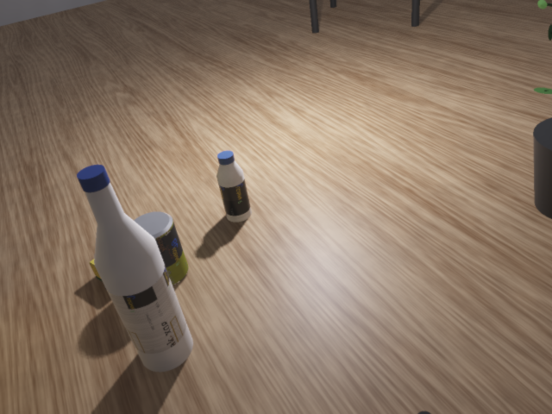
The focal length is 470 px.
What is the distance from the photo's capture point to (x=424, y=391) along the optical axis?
22.31 inches

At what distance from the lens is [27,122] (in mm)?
1503

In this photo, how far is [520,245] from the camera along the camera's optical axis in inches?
29.28

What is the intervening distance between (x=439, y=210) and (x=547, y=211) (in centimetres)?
16.9

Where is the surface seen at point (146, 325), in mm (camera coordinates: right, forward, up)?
(-164, 588, -150)

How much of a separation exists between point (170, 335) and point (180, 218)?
1.176ft

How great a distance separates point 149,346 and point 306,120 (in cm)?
77.6

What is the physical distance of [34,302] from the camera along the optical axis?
0.795m

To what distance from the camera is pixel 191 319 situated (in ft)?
2.339

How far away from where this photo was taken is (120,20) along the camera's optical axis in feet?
8.559

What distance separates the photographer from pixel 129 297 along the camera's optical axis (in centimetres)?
55.8

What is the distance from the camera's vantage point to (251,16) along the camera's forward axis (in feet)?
7.316

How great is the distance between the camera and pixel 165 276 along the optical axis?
58.6 centimetres

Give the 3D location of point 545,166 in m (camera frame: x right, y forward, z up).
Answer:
(0.421, 0.736, 0.064)

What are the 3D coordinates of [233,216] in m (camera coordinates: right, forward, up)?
(-0.082, 0.895, -0.019)

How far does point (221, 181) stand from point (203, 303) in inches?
9.05

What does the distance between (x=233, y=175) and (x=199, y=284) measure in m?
0.205
